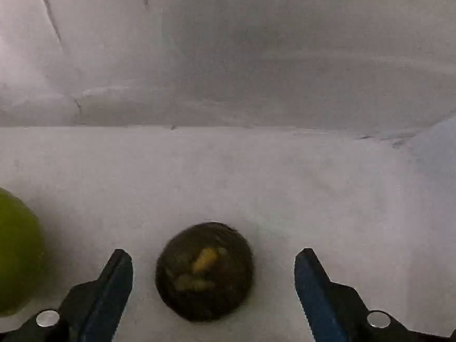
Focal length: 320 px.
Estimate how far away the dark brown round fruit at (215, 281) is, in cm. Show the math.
Physical size ≈ 3.7 cm
Opposite edges: (172, 238), (239, 305)
Size in pixels = sqrt((239 - 172)^2 + (305 - 238)^2) = 95 px
Depth = focal length * physical size / size in pixels = 320 * 3.7 / 95 = 12.5 cm
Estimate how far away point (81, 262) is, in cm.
13.8
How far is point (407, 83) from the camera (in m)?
0.089
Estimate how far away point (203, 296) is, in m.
0.115
